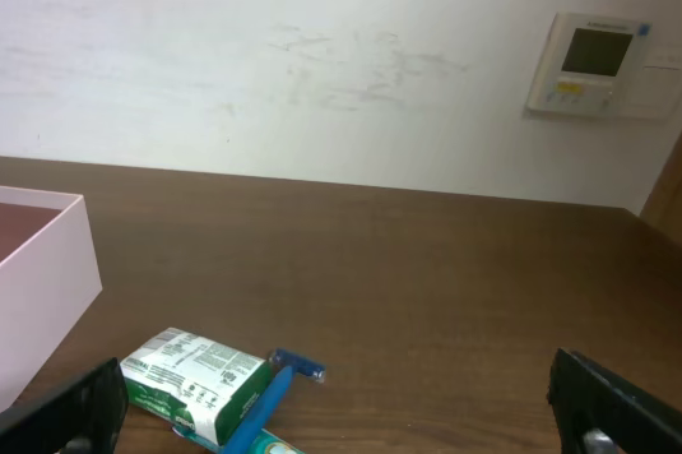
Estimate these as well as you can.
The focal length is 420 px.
What's the planar correction from the current tool axis to the green-and-white box at (196, 381)?
(A) 3 in to the right, 5 in up
(B) 3 in to the left, 5 in up
(C) 3 in to the right, 5 in down
(D) 3 in to the left, 5 in down
(D)
Estimate the camera's range to the green-and-white box at (196, 381).
(A) 10 in
(B) 15 in
(C) 6 in
(D) 22 in
(A)
